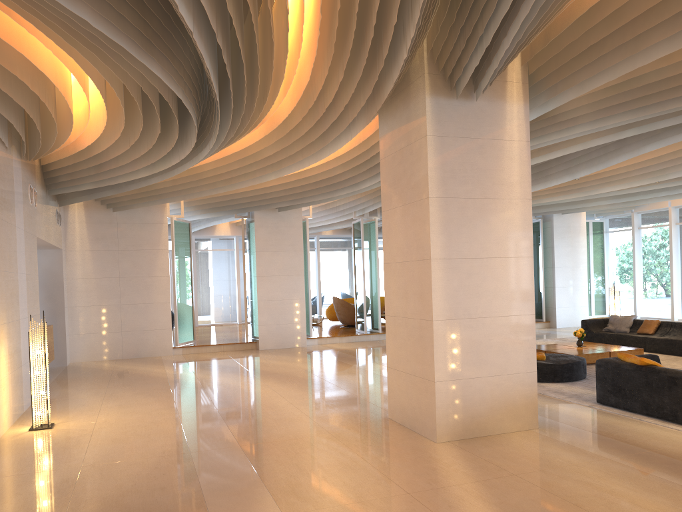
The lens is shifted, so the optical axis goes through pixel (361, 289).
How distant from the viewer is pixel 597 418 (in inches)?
269

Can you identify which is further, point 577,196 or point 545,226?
point 545,226

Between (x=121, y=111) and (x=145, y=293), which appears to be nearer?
(x=121, y=111)

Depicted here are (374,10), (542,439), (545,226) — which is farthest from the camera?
(545,226)

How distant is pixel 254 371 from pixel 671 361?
7.77 m

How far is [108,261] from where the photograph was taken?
14022mm

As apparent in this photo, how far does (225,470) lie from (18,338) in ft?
14.8

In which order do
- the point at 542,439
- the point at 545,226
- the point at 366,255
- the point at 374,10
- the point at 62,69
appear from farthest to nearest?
the point at 545,226, the point at 366,255, the point at 62,69, the point at 542,439, the point at 374,10

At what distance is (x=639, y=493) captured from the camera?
448 centimetres

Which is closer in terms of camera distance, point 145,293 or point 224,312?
point 145,293

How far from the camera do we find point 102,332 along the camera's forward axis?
550 inches

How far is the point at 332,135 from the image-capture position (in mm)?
7918

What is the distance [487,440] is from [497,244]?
6.70ft

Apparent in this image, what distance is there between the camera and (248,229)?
51.7 ft

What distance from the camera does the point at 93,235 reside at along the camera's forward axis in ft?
45.6

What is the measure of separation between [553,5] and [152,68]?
130 inches

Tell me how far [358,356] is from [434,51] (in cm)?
824

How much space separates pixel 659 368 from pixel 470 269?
8.21 ft

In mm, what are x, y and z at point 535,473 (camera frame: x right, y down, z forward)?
(1476, 1553, 5001)

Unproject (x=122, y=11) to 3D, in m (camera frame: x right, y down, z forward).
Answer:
(-1.73, -2.02, 4.27)

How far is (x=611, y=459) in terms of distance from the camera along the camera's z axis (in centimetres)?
531

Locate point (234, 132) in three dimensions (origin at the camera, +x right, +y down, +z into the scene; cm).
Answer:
(-167, -207, 777)

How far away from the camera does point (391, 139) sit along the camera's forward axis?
6.78m
